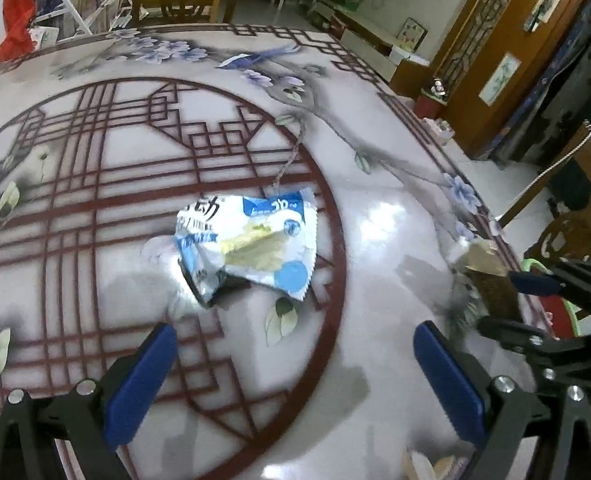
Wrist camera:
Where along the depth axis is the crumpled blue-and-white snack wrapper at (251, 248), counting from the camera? 170 mm
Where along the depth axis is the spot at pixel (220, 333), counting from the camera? 168 mm
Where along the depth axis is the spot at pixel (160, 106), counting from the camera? 267 mm
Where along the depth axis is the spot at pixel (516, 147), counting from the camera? 2046 mm
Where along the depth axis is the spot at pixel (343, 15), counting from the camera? 2483 mm
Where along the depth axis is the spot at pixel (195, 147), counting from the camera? 245 mm
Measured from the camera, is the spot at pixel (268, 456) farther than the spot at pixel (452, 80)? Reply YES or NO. NO
